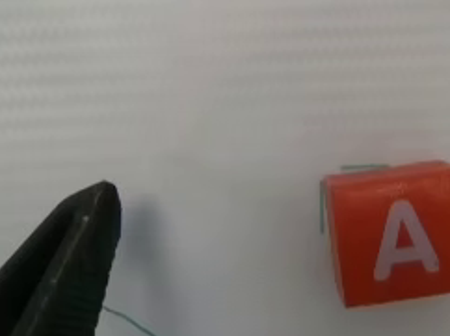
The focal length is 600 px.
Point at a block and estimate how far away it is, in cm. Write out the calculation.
Pixel: (395, 232)
Edge pixels: (390, 170), (408, 297)
Apparent span = √((408 - 390)² + (297 - 170)²) = 128 px
Real span ≈ 3.0 cm
Depth = focal length × real span / apparent span = 600 × 3.0 / 128 = 14.1 cm
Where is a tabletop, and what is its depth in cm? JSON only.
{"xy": [268, 26], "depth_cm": 13.8}
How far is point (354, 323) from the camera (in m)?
0.155
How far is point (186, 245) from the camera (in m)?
0.148
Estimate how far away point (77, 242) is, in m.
0.101
